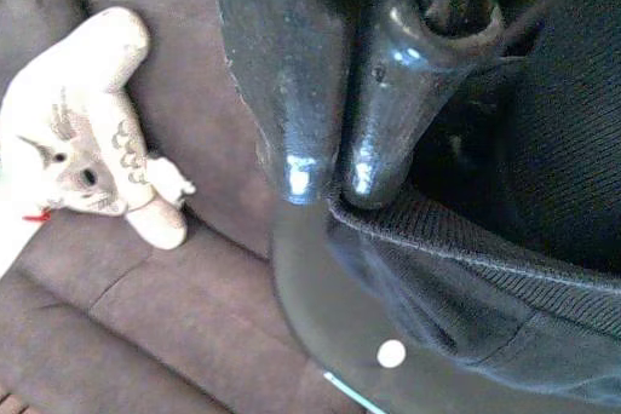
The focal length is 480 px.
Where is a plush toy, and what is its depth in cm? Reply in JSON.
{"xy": [86, 136], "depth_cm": 69.4}
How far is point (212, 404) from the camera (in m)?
0.860
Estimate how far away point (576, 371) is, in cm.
13.8
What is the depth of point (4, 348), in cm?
88.4
